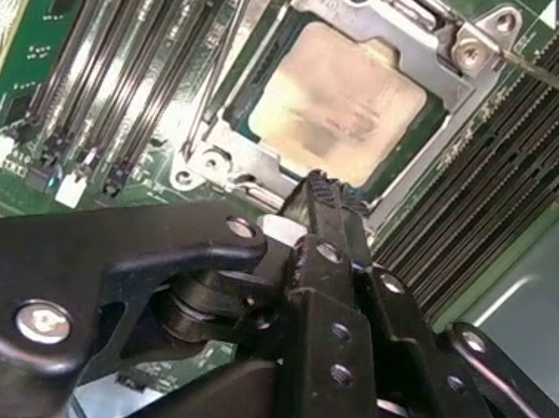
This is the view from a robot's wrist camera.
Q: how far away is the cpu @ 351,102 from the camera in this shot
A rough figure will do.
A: 18cm
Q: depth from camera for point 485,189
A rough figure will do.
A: 20cm
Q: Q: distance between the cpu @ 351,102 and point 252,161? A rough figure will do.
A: 4cm
